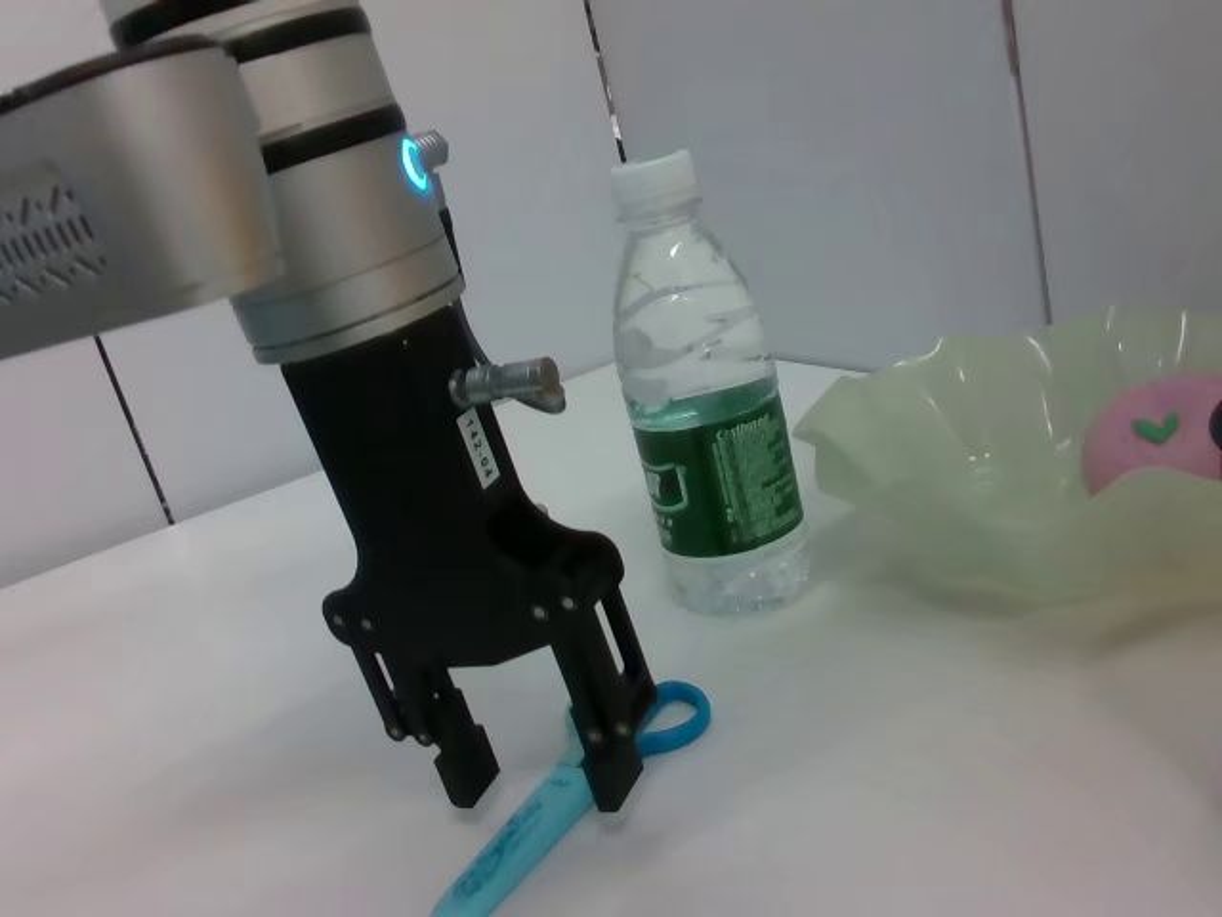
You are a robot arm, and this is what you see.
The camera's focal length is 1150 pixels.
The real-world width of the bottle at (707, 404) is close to 6.0 centimetres.
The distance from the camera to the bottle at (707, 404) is 42.5 centimetres.
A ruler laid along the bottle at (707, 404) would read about 17.5 centimetres.
